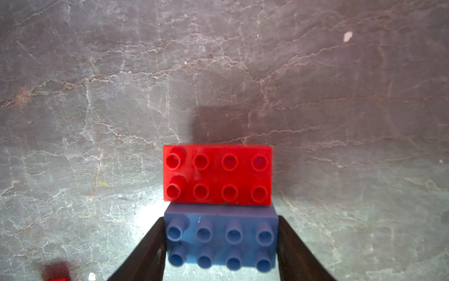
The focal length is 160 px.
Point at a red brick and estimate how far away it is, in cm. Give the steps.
Position in the image: (217, 175)
Endpoints: (163, 172), (272, 175)
Apparent size = sqrt((272 - 163)^2 + (175 - 172)^2) = 109 px
True size ≈ 6.3 cm
Distance = focal length * true size / apparent size = 160 * 6.3 / 109 = 9.2 cm
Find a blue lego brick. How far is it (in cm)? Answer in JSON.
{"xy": [219, 245], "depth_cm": 8.6}
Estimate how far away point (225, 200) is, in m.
0.09
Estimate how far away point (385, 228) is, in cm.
12.3
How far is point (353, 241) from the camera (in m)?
0.12
